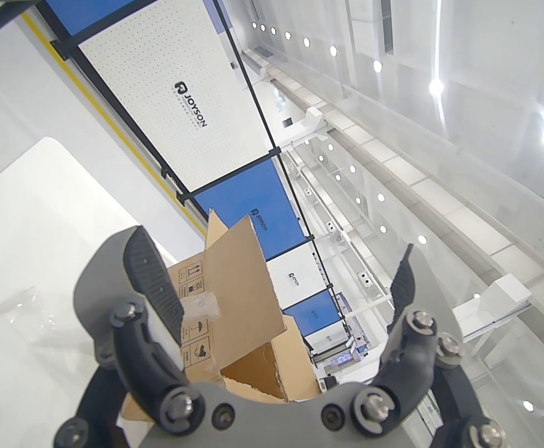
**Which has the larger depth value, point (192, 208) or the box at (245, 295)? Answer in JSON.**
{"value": "point (192, 208)"}

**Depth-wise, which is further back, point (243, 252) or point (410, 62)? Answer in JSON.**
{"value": "point (410, 62)"}

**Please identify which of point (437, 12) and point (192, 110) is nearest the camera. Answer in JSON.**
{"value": "point (192, 110)"}

